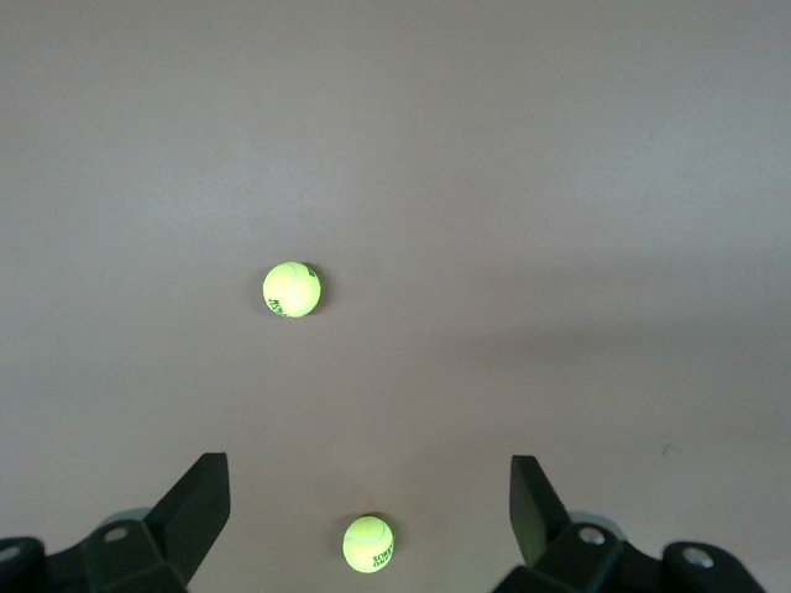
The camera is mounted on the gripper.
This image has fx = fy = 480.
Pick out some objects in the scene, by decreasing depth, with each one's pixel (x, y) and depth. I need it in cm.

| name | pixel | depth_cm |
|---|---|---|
| yellow tennis ball | [368, 541] | 62.1 |
| yellow tennis ball | [292, 289] | 56.3 |

